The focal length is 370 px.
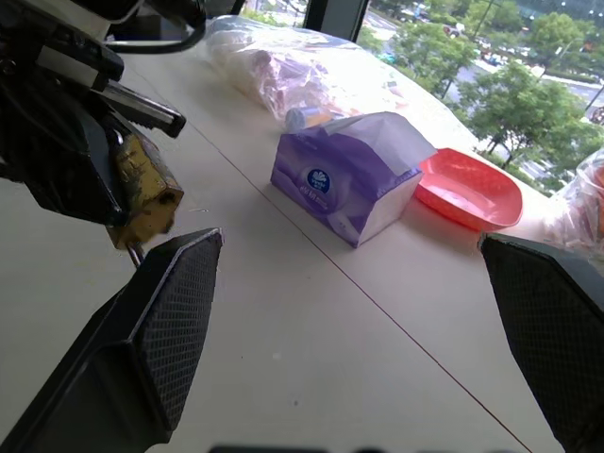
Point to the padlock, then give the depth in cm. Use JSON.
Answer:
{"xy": [147, 193], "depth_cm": 10.7}

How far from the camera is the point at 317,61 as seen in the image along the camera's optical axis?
1.885ft

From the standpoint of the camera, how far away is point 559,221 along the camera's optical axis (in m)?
0.445

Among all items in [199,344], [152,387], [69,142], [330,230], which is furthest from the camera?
[330,230]

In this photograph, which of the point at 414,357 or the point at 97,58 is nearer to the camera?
the point at 97,58

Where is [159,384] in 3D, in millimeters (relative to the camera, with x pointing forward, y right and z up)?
(62, -23, -27)

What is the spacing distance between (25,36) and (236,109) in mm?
423

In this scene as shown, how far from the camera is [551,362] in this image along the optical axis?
0.230ft

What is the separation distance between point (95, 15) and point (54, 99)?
3.9 cm

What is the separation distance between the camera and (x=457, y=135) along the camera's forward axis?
0.571 meters

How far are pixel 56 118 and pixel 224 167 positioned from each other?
30.7 cm

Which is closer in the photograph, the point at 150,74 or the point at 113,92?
the point at 113,92

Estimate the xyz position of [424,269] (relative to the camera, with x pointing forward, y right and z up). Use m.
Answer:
(0.365, 0.124, -0.042)

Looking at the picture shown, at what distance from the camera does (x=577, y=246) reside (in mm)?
407

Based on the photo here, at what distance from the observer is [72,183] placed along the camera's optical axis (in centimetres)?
10.5

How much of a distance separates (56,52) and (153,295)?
11.3 cm

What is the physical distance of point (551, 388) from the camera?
70 mm

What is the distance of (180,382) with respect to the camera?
0.233ft
